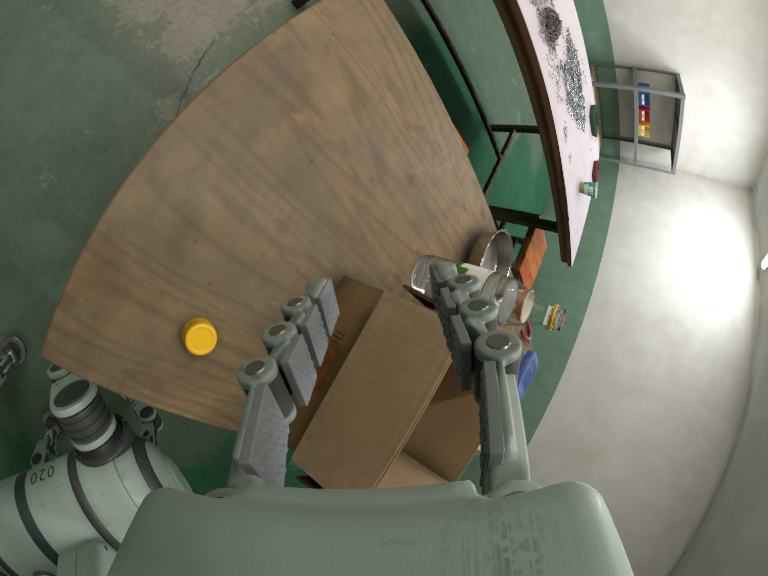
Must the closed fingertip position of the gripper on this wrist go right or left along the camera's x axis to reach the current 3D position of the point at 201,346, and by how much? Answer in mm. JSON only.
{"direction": "left", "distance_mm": 156}

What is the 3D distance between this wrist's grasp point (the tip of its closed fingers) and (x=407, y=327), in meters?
0.113

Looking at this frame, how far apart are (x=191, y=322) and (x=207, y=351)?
0.096 ft

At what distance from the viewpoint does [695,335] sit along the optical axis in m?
1.750

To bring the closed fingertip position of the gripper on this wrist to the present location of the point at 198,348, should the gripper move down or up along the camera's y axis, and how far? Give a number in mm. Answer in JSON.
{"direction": "down", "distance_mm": 43}

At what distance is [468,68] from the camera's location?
1565mm

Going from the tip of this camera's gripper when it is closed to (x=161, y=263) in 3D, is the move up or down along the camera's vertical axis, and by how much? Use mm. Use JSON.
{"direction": "up", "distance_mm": 28}

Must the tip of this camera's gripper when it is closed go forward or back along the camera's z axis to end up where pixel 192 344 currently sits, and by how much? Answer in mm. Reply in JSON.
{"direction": "forward", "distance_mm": 77}

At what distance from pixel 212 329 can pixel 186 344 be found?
27 millimetres

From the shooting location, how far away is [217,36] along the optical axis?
657mm

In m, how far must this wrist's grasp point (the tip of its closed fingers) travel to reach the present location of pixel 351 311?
0.169

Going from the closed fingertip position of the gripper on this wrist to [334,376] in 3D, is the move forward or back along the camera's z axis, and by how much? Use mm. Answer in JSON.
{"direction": "forward", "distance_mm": 139}

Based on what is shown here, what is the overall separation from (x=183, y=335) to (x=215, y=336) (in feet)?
0.096

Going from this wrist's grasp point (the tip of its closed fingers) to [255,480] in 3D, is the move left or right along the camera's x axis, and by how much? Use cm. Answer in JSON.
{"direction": "left", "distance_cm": 3.1}

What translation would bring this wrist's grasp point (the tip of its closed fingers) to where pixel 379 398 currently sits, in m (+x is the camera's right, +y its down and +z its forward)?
(-0.003, 0.081, 0.093)

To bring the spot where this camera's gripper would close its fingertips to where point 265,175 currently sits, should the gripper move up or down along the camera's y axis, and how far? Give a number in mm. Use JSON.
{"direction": "up", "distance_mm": 108}

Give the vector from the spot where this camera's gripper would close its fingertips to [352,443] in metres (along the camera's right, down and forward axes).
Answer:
(-0.025, 0.121, 0.086)

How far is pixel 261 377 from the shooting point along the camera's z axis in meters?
0.092

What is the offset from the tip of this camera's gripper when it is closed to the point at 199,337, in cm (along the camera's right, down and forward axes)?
(-15.6, 3.3, 8.1)

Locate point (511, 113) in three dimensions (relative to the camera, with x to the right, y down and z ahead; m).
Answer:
(1.029, -1.409, 2.094)
